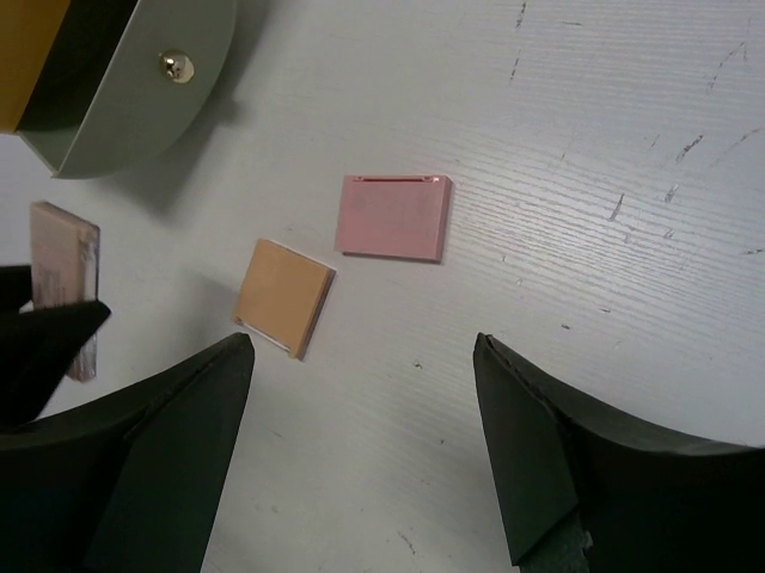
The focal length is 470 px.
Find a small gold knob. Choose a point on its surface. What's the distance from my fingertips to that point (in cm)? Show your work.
Where the fingertips would meet: at (362, 345), depth ≈ 14.9 cm
Small gold knob: at (176, 65), depth ≈ 32.4 cm
Forward = object depth − fingertip depth = 32.4 − 14.9 = 17.5 cm
Right of the fingertips ≈ -13.8 cm
Down from the fingertips ≈ -17.6 cm
Straight-line distance = √(forward² + right² + down²) = √(17.5² + (-13.8)² + (-17.6)²) = 28.4 cm
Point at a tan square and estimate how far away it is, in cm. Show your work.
Position in the image: (285, 287)
Edge pixels: (266, 335), (297, 254)
Apparent size = √((297 − 266)² + (335 − 254)²) = 87 px
True size ≈ 6.2 cm
Depth = focal length × true size ÷ apparent size = 470 × 6.2 ÷ 87 = 33.5 cm
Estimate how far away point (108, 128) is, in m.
0.325
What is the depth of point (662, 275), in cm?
23.4
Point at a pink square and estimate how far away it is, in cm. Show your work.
Position in the image: (391, 215)
Edge pixels: (389, 256), (396, 176)
Apparent size = √((396 − 389)² + (256 − 176)²) = 80 px
True size ≈ 5.1 cm
Depth = focal length × true size ÷ apparent size = 470 × 5.1 ÷ 80 = 30.0 cm
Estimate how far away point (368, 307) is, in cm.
30.9
